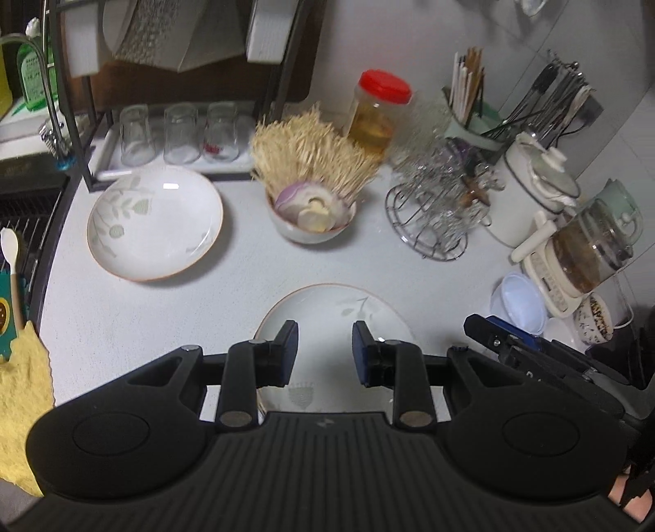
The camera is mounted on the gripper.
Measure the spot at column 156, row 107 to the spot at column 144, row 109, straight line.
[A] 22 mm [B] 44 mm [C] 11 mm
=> A
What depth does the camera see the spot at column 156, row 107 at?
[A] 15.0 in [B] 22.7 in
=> A
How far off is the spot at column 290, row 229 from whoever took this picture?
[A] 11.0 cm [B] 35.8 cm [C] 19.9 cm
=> B
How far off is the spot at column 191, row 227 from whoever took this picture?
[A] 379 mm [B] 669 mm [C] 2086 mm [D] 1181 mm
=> A
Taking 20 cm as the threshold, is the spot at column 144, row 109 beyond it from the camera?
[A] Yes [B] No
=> A
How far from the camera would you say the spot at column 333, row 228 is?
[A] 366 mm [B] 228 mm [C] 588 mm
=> A
